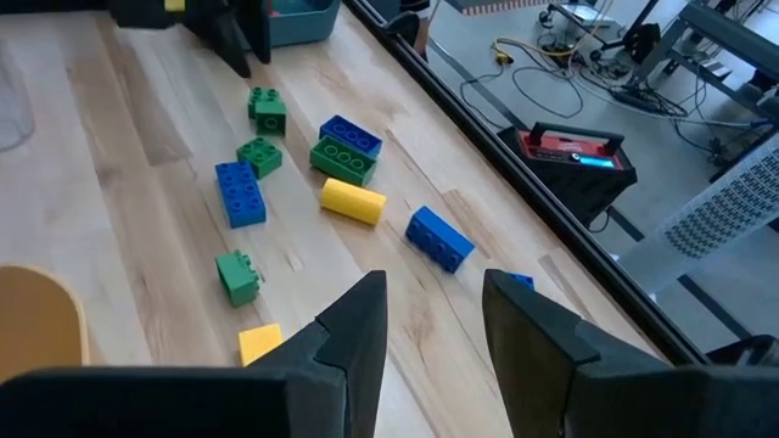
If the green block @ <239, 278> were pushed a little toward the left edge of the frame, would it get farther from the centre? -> yes
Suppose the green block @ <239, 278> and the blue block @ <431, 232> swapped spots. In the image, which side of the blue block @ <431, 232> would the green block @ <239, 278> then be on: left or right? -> right
